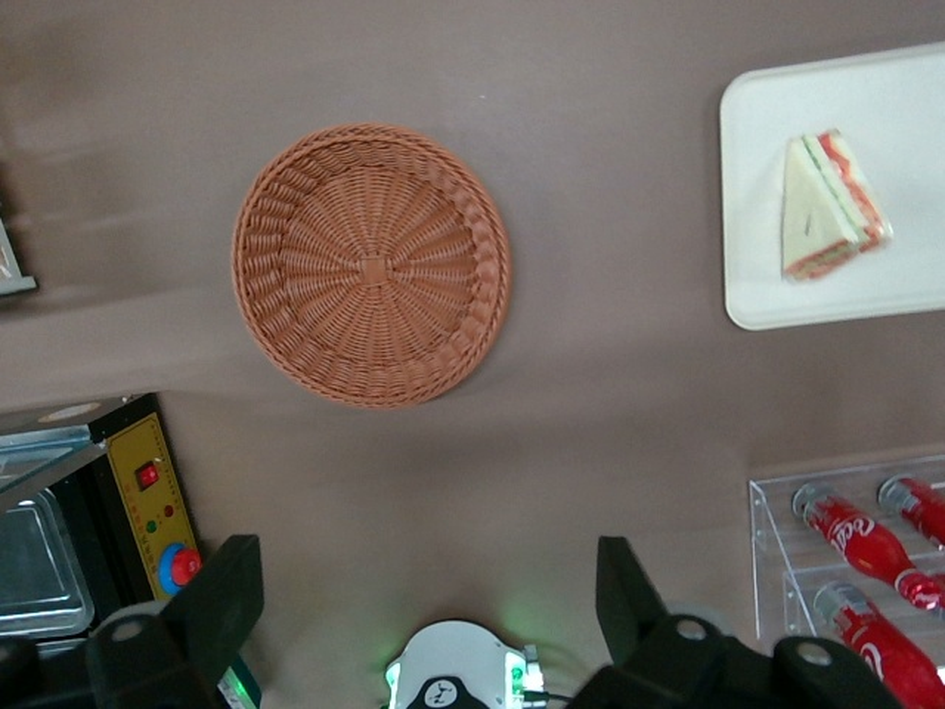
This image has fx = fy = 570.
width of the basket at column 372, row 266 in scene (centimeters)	29
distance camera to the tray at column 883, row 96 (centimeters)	58
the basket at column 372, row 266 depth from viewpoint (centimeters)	63
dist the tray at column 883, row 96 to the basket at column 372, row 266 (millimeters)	553
